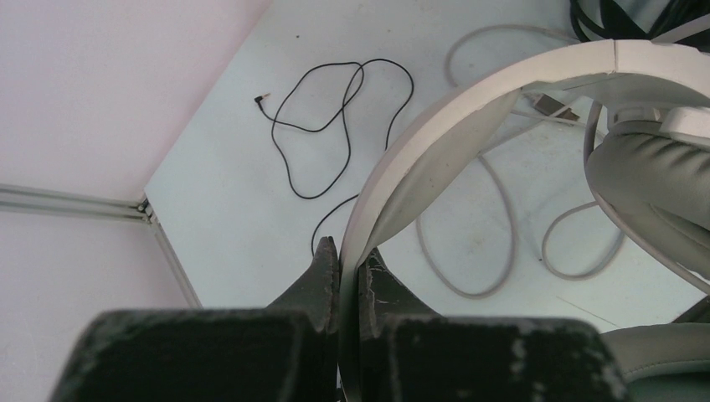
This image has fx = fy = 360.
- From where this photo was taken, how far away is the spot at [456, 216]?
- 42.1 cm
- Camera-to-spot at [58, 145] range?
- 57.9 cm
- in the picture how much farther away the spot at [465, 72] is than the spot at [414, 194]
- 32.3 cm
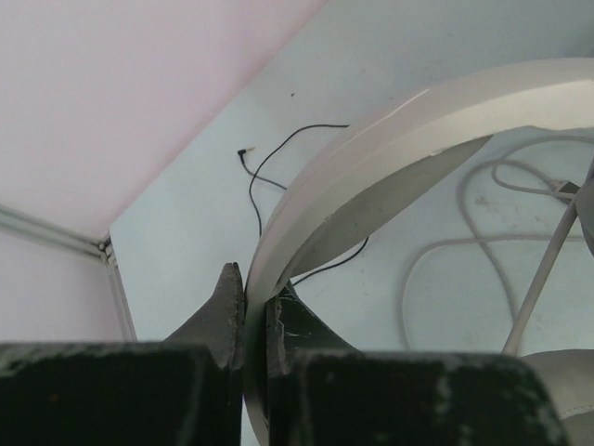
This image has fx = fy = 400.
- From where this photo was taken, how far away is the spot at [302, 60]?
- 63.9 cm
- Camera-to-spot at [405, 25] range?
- 55.9 cm
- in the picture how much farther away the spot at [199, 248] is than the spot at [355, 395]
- 58.0 cm
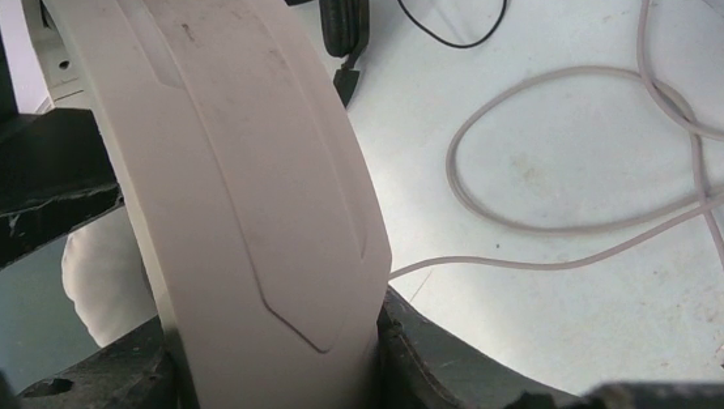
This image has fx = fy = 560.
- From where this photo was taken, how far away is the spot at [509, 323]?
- 39.2 cm
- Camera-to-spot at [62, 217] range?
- 12.3 cm
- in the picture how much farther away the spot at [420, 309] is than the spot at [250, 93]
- 32.8 cm
